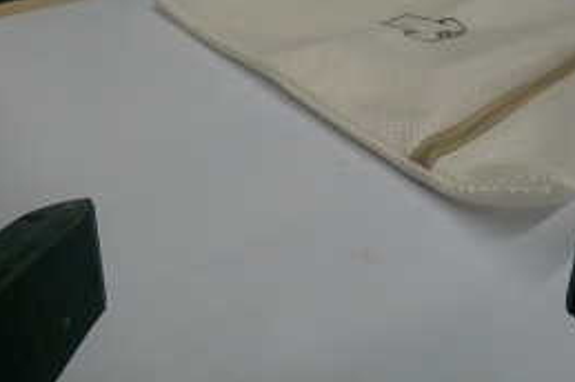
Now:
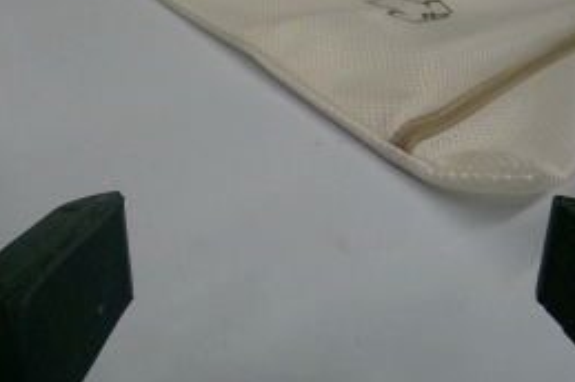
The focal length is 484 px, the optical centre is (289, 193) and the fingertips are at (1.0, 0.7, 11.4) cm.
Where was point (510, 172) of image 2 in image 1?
[527, 185]
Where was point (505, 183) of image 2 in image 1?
[522, 195]
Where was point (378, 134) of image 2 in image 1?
[398, 151]
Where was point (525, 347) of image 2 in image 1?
[550, 354]
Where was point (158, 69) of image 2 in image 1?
[186, 96]
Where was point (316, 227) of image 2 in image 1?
[340, 242]
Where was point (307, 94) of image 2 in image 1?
[328, 115]
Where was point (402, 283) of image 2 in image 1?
[426, 294]
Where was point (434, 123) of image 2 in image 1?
[452, 139]
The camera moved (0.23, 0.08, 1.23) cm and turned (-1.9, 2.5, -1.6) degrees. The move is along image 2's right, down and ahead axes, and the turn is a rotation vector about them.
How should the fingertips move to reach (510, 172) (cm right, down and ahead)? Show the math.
Match in image 1: (527, 185)
Lens distortion: small
With the camera's turn undone = (527, 185) rotated by (1.9, -2.5, 1.6) degrees = (502, 175)
Disparity in x = 502 - 510 = -8 px, too small to triangulate
Depth ~ 23.3 cm
Right of the camera = (x - centre x) * depth / focal length = (510 - 289) * 23.3 / 484 = 10.6 cm
Down from the camera = (y - centre y) * depth / focal length = (172 - 193) * 23.3 / 484 = -1.0 cm
Offset = (right, down, depth) - fingertips = (10.6, -1.0, 23.3) - (1.0, 0.7, 11.4) = (9.6, -1.7, 11.9) cm
Between the fingers? no
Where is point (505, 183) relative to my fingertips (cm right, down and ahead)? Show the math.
Match in image 1: (522, 195)
Lens distortion: small
With the camera's turn undone = (522, 195) rotated by (1.9, -2.5, 1.6) degrees = (497, 185)
Disparity in x = 497 - 505 = -8 px, too small to triangulate
Depth ~ 23.0 cm
Right of the camera = (x - centre x) * depth / focal length = (505 - 289) * 23.0 / 484 = 10.3 cm
Down from the camera = (y - centre y) * depth / focal length = (183 - 193) * 23.0 / 484 = -0.5 cm
Offset = (right, down, depth) - fingertips = (10.3, -0.5, 23.0) - (1.0, 0.7, 11.4) = (9.3, -1.2, 11.6) cm
Between the fingers? no
